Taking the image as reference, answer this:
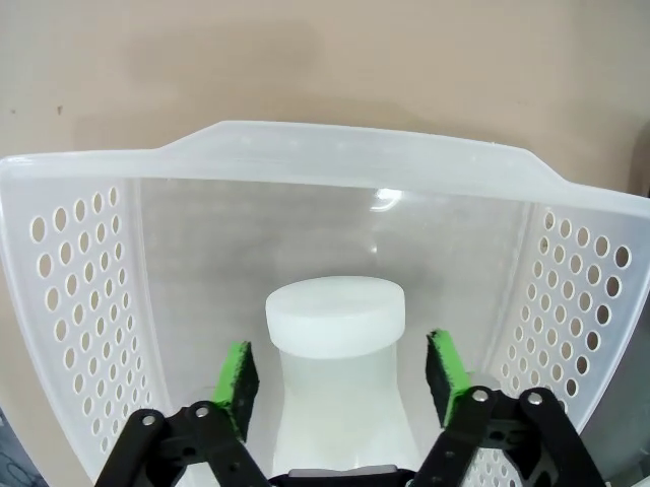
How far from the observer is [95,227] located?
120 millimetres

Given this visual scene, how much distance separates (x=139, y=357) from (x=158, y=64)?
13.5cm

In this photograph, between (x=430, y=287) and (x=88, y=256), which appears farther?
(x=430, y=287)

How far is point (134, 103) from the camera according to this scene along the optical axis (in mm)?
131

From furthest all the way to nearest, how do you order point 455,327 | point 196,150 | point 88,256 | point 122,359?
point 455,327 > point 122,359 > point 88,256 > point 196,150

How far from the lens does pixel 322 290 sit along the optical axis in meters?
0.132

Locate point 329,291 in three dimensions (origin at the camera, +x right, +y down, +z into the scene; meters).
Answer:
(0.002, 0.016, 0.132)

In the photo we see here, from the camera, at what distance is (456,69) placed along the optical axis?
0.437 feet

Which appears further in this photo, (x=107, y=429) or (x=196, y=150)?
(x=107, y=429)

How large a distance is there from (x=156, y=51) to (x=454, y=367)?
0.536 ft

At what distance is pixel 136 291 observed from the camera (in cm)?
15.6

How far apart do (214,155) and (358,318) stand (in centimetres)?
7.1

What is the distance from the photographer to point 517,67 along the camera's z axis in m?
0.133

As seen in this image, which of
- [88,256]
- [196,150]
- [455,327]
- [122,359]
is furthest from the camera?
[455,327]

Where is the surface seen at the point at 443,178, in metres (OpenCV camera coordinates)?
(0.025, -0.015, 0.076)

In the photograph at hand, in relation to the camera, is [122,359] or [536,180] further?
[122,359]

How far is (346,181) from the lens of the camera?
0.247ft

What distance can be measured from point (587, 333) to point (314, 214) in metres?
0.126

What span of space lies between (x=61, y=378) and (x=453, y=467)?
4.87 inches

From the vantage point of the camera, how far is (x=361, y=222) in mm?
155

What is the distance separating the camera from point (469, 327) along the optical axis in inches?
6.96

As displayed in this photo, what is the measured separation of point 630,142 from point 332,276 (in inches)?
7.02

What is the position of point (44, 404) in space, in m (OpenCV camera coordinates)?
(-0.196, 0.109, 0.187)
